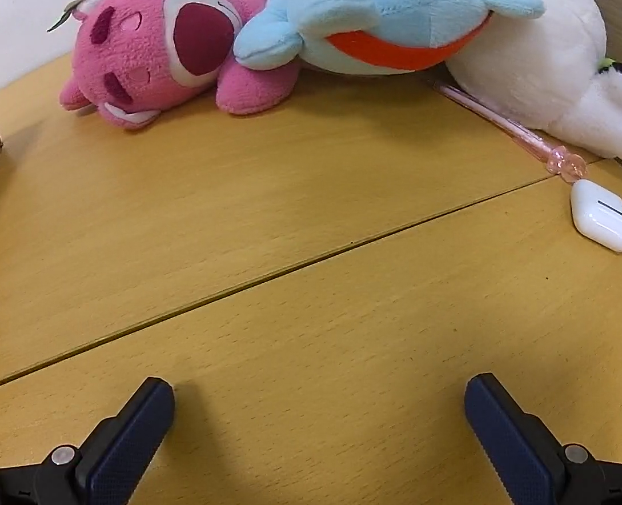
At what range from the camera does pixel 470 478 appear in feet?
0.293

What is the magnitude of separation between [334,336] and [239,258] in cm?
5.2

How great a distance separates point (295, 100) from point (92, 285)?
0.578ft

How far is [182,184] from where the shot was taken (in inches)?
6.92

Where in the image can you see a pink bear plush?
(157, 52)

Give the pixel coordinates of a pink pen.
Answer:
[510, 127]

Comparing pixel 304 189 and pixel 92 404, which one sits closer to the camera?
pixel 92 404

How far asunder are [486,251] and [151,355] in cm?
15.1

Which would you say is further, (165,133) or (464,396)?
(165,133)

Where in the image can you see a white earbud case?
(600, 217)

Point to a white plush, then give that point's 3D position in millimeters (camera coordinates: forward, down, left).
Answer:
(557,63), at (165, -129, -161)

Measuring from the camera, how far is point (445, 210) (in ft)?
0.542

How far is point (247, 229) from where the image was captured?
0.512 feet

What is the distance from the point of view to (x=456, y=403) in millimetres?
107

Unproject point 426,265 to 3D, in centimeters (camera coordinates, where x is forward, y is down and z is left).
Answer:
(14.6, 0.5, -5.0)

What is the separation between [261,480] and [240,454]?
1.1cm

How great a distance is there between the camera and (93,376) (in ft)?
0.359

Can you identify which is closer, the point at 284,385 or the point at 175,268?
the point at 284,385

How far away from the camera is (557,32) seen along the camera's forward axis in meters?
0.150

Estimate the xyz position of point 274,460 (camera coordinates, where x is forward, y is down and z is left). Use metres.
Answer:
(0.096, 0.065, 0.012)

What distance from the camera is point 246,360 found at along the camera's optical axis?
0.118 m
